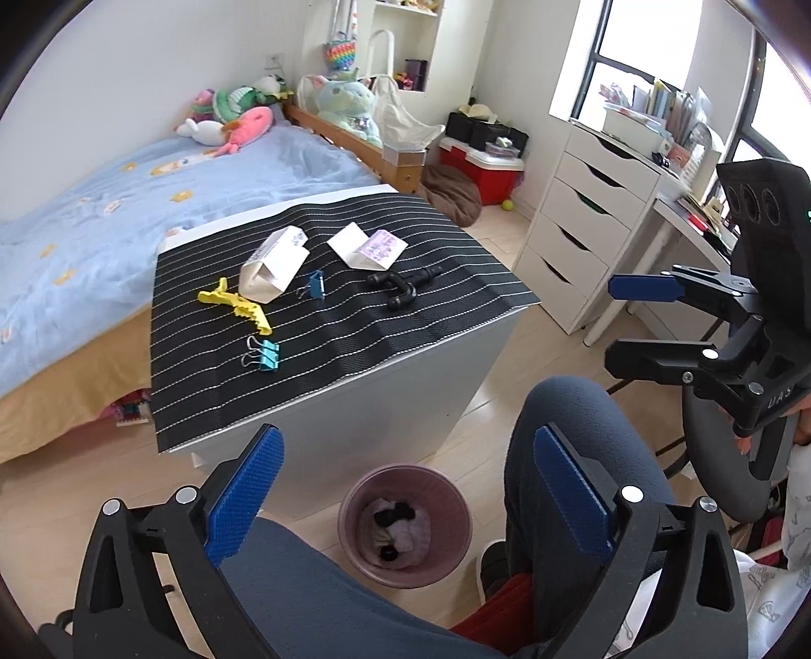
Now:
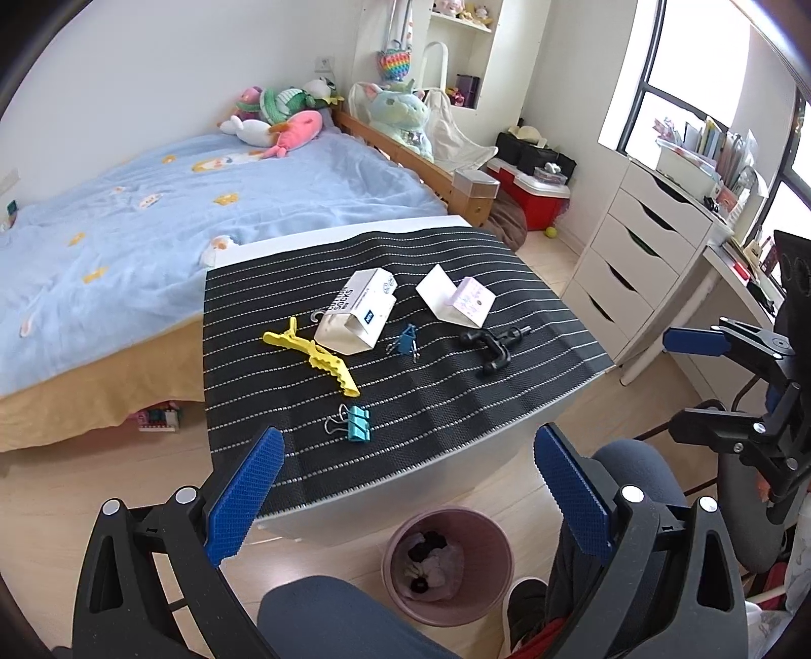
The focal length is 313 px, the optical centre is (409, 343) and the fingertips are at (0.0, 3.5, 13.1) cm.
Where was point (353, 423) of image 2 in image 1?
[263, 355]
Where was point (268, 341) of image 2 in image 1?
[202, 300]
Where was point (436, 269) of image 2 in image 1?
[350, 227]
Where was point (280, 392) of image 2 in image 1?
[208, 339]
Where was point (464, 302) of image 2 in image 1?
[372, 249]
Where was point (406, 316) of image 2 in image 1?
[321, 268]
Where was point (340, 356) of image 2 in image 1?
[259, 304]
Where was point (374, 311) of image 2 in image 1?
[283, 260]
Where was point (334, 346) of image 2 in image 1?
[256, 297]
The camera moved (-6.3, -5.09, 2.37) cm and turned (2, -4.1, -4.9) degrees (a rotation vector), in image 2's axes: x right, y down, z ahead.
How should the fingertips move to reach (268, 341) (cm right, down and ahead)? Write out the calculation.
Same point in image 1: (202, 300)
Lens distortion: too large to triangulate
Depth by eye ≈ 26.8 cm
Right of the camera ≈ -13.0 cm
Down from the camera ≈ -0.2 cm
From the fingertips = (right, down, depth) - fingertips = (-13.0, -0.2, 26.8) - (0.0, 3.5, 13.1) = (-13.0, -3.7, 13.7) cm
Would closing now pinch that exact spot? no
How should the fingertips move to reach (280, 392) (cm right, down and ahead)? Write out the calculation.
Same point in image 1: (208, 339)
Lens distortion: too large to triangulate
Depth by eye ≈ 24.1 cm
Right of the camera ≈ -10.7 cm
Down from the camera ≈ 4.0 cm
From the fingertips = (right, down, depth) - fingertips = (-10.7, 4.0, 24.1) - (0.0, 3.5, 13.1) = (-10.7, 0.5, 11.0) cm
Would closing now pinch that exact spot? no
